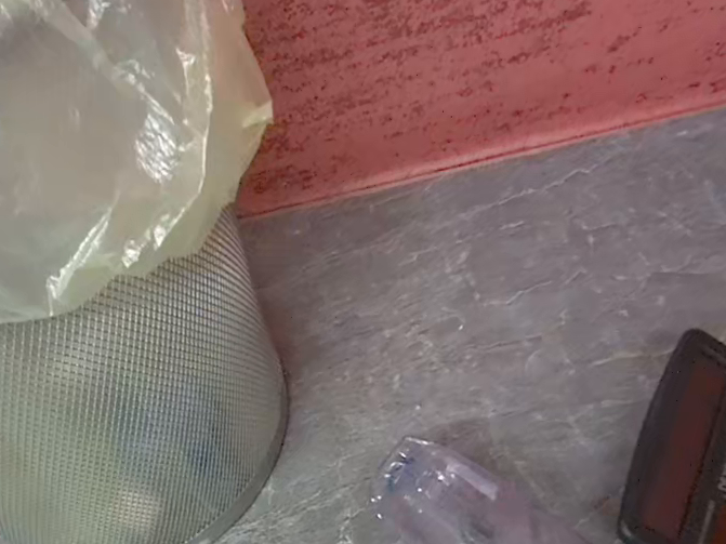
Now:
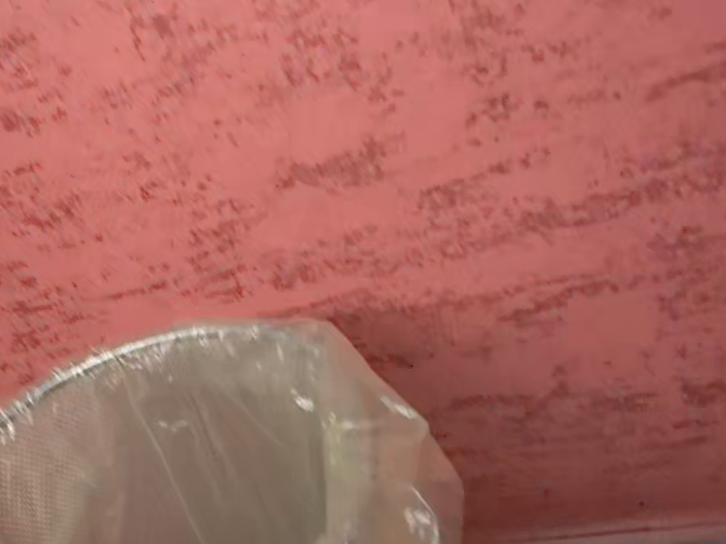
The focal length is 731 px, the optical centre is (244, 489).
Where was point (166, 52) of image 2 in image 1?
out of view
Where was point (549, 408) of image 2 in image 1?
out of view
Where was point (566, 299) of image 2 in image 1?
out of view
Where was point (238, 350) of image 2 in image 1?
out of view
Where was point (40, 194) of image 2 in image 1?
out of view
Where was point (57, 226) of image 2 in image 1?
out of view
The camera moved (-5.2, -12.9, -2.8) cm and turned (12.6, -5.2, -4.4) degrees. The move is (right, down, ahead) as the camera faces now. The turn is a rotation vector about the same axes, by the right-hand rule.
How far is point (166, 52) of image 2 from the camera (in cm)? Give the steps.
Same point in image 1: out of view, so can't triangulate
Depth ≈ 41.0 cm
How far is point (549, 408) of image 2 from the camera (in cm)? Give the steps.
Same point in image 1: out of view, so can't triangulate
Depth ≈ 52.6 cm
